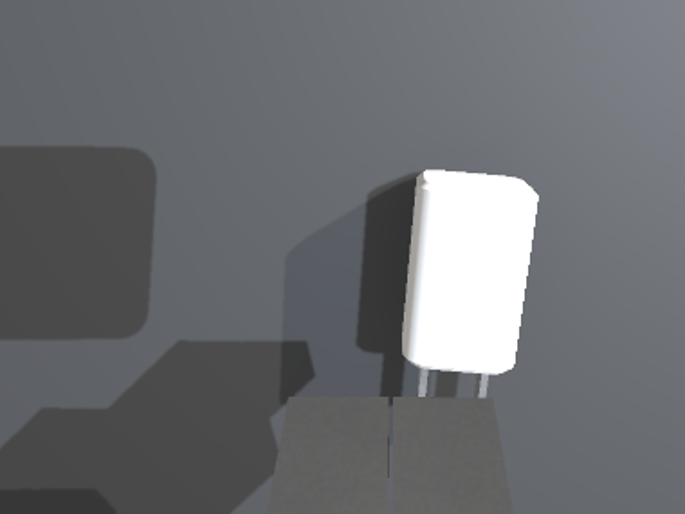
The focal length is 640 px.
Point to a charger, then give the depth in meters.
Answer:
(467, 273), 0.119 meters

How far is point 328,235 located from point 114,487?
8.5cm

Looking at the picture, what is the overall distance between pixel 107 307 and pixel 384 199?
0.068 m

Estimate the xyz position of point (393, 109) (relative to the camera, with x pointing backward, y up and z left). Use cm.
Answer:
(-13.3, 3.1, -1.1)

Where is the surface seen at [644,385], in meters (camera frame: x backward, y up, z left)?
(-0.144, -0.030, -0.070)

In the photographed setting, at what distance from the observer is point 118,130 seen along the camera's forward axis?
0.140 m

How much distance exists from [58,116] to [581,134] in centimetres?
11.0

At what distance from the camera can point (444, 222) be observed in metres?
0.117

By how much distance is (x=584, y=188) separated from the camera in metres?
0.133

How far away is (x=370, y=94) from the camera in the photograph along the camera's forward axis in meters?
0.132

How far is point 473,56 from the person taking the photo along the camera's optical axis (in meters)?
0.128

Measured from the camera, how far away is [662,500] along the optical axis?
15.2 centimetres

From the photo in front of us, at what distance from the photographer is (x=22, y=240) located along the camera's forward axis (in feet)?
0.487

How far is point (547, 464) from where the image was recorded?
5.98 inches
